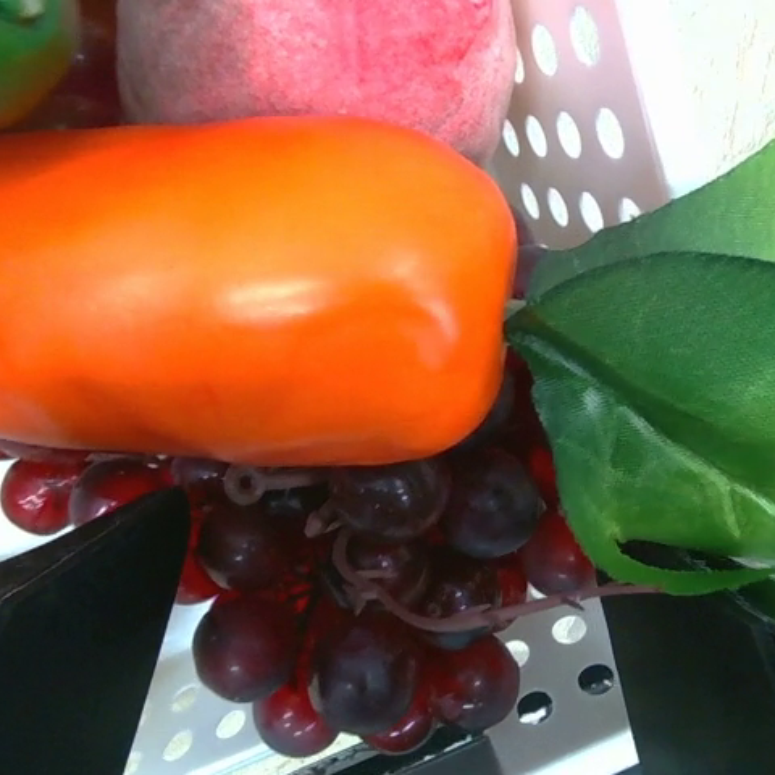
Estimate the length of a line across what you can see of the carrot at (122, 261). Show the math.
Actual size ≈ 4.2 cm
Edge pixels: (122, 128), (122, 449)
Size in pixels = 449 − 128 = 321 px
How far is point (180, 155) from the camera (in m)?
0.084
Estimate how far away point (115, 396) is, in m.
0.085
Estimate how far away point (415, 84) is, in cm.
10.1
